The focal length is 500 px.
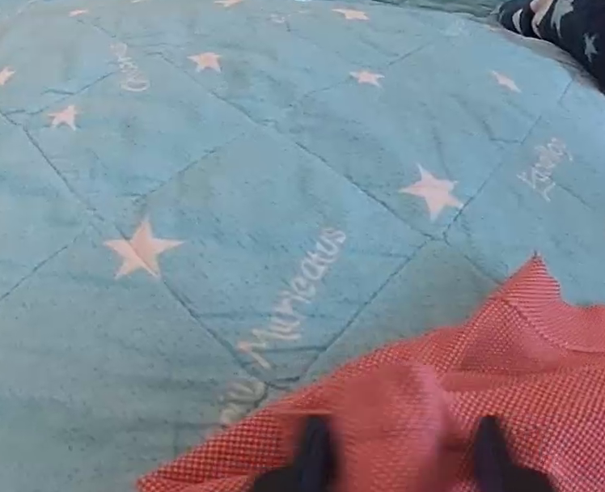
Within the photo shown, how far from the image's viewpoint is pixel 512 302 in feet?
0.542

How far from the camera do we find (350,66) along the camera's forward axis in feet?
0.967

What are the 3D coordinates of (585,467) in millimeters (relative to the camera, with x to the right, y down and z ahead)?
(73, 58, 106)

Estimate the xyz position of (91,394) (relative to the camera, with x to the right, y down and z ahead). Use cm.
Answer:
(-6.7, 4.3, 14.1)

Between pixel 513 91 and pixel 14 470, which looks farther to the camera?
pixel 513 91

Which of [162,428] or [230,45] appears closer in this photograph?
[162,428]

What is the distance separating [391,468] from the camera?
105 millimetres

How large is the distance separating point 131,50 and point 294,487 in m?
0.282

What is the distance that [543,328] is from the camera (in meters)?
0.159

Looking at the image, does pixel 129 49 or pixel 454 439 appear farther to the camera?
pixel 129 49

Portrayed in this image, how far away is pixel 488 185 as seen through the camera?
0.232m

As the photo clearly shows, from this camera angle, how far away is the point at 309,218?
20.1 cm

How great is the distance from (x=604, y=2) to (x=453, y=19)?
153mm

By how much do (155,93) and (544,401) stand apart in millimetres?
233

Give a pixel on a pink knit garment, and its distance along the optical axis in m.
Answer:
(584, 443), 0.109 m

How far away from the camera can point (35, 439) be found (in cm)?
12.8

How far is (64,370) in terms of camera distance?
0.145 m

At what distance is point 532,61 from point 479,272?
0.856ft
